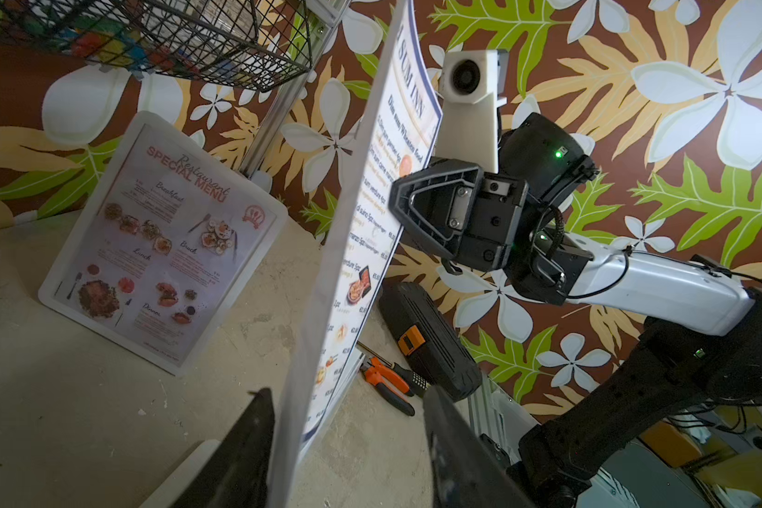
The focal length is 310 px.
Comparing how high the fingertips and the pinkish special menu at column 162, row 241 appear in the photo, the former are lower.
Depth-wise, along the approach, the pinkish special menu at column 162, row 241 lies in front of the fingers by 8.5in.
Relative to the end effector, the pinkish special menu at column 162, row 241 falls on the left.
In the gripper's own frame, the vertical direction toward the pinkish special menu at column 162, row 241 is down.
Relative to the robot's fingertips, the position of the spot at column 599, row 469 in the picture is lower.
